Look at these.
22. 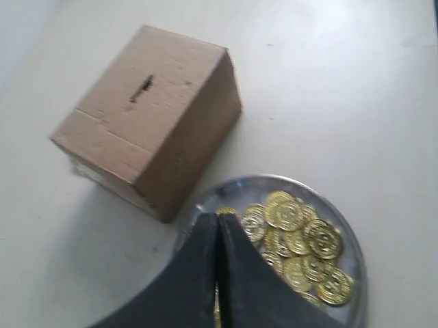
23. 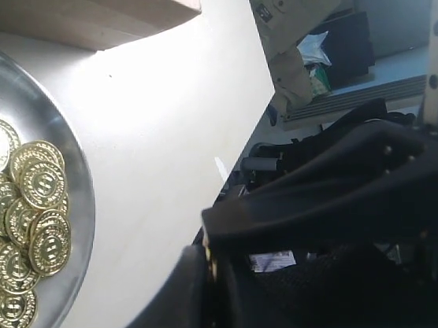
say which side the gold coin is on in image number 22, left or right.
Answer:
right
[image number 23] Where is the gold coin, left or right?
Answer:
left
